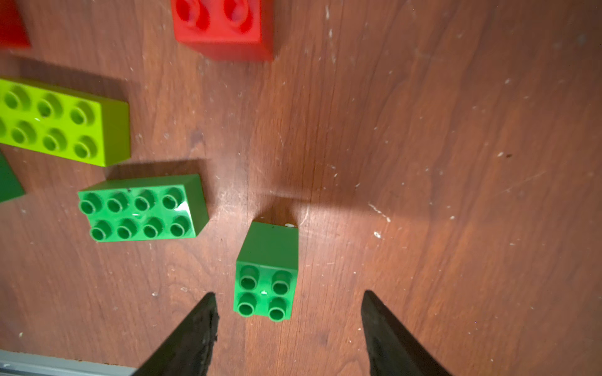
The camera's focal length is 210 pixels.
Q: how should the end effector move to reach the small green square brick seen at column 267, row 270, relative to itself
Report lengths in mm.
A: Left by 13 mm, up by 4 mm, forward by 14 mm
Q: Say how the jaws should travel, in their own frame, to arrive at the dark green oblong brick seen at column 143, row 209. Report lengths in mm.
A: Left by 83 mm, up by 24 mm, forward by 36 mm
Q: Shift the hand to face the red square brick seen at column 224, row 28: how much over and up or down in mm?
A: Left by 25 mm, up by 101 mm
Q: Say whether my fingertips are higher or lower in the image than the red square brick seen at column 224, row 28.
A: Lower
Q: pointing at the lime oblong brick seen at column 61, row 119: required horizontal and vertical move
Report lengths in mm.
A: Left by 117 mm, up by 67 mm
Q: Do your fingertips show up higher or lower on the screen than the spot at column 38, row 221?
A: Lower
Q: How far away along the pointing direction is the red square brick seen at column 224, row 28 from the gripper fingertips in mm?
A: 28 mm
